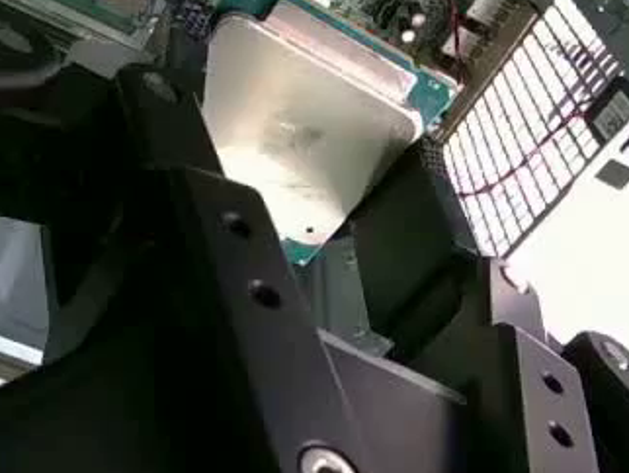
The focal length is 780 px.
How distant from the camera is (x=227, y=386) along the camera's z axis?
0.236 feet

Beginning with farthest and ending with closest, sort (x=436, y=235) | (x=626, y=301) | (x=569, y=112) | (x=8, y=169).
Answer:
1. (x=626, y=301)
2. (x=569, y=112)
3. (x=436, y=235)
4. (x=8, y=169)

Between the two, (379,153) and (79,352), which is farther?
(379,153)

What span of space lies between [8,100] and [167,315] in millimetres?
40

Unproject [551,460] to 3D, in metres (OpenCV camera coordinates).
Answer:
(0.026, 0.025, 0.088)

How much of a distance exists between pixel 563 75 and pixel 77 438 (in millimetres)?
244

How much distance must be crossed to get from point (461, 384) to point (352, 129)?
6.4 cm

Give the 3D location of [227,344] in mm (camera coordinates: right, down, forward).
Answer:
(-8, 11, 75)

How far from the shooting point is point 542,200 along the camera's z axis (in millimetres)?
239

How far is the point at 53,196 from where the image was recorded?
11.3cm

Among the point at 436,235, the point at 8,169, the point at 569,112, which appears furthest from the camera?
the point at 569,112

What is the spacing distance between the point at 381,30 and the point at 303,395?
0.292 m

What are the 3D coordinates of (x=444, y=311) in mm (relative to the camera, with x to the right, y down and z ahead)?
(21, 13, 132)

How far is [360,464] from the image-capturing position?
0.071 m

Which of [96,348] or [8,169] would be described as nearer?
[96,348]

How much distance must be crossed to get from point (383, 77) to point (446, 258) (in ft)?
0.142

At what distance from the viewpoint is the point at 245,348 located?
75mm

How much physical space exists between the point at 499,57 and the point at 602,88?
81 millimetres

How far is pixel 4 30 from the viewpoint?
4.15 inches

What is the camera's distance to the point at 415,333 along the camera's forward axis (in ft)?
0.444

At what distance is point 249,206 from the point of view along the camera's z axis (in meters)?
0.095

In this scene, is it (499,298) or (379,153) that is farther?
(379,153)

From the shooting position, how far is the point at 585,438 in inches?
3.79
